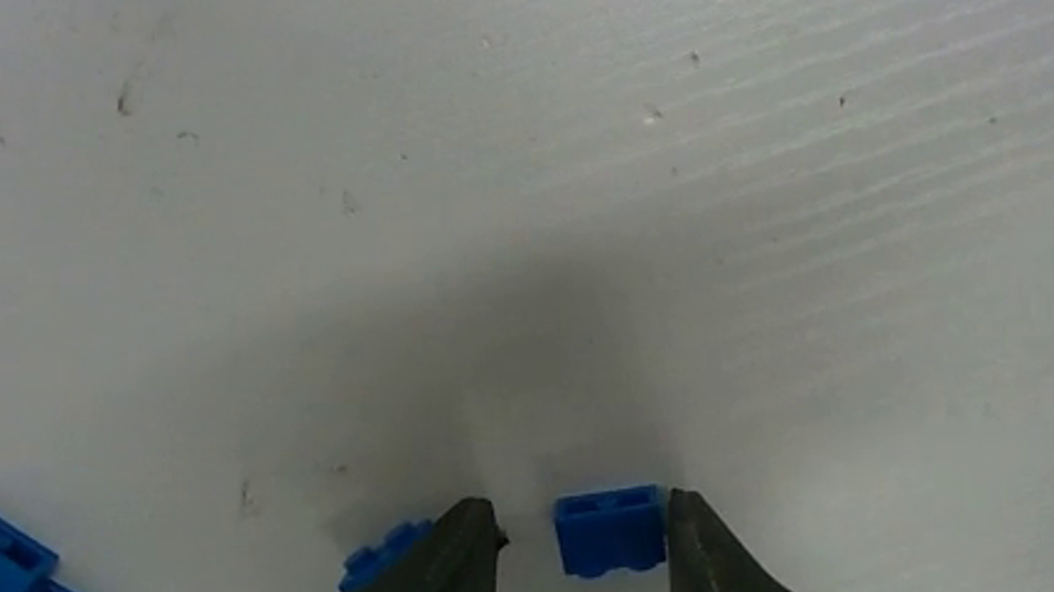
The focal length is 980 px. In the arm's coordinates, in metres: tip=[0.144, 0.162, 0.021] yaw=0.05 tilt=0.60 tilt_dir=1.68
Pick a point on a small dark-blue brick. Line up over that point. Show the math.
Small dark-blue brick: at (610, 531)
Spot straight below the gripper: (580, 515)
Error right in the image ≈ 0.005 m
Error up in the image ≈ -0.001 m
Image right, in the arm's axes = (cos(yaw), sin(yaw)) = (cos(0.05), sin(0.05)) = (0.999, 0.050)
Image up, in the arm's axes = (-sin(yaw), cos(yaw)) = (-0.050, 0.999)
Move = error right · image right + error up · image up = 0.005 · (0.999, 0.050) + (-0.001) · (-0.050, 0.999) = (0.005, -0.001) m
Goal = tip + move = (0.144, 0.162) + (0.005, -0.001) = (0.149, 0.161) m
Distance to move = √(0.005² + (-0.001)²) = 0.005 m
Lined up before moving (within 0.02 m)? 0.005 < 0.02, so yes
